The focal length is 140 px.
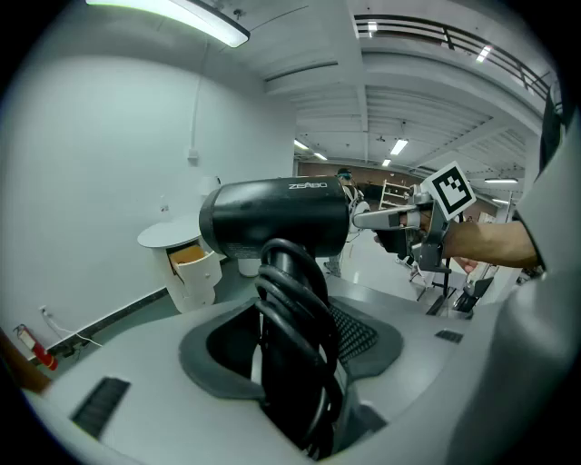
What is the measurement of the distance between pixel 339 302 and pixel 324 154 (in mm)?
5942

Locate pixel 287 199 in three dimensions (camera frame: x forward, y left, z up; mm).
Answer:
(109, 3, 28)

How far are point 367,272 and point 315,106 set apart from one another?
318.7 cm

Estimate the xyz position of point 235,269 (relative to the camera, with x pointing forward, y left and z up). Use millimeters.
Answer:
(1639, 696, -457)

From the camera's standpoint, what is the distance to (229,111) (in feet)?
3.745

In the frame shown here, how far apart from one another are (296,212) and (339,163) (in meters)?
6.143

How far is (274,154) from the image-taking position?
1999 mm

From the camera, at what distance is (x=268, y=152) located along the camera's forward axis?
186.9cm

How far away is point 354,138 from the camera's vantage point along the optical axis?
10.907 ft

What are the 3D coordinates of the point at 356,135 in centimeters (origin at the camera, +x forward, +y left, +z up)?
(313.8, -184.4, 273.8)

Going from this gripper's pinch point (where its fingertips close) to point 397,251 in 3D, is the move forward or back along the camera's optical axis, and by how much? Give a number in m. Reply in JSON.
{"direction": "forward", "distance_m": 0.108}

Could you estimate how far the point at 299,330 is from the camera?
84 mm

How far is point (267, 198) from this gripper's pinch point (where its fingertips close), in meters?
0.087

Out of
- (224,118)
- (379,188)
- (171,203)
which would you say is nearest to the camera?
(171,203)

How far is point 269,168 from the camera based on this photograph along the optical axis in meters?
1.987

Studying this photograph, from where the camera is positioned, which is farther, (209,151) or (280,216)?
(209,151)

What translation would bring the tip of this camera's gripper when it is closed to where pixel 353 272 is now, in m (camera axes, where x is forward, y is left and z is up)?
(1.963, -1.022, -0.578)

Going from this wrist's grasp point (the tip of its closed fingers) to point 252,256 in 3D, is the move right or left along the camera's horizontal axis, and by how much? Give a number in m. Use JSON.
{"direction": "left", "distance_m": 0.042}

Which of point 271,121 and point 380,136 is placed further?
point 380,136

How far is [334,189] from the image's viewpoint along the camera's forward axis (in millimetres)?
109

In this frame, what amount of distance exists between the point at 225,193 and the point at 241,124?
1.850m

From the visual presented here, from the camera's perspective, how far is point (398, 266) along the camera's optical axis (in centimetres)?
223.1

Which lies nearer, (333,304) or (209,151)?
(333,304)

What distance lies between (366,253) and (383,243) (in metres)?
2.848

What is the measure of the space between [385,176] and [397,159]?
2.901 ft

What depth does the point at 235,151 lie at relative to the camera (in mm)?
1407

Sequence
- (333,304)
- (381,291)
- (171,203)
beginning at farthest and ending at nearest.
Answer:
(381,291) → (171,203) → (333,304)
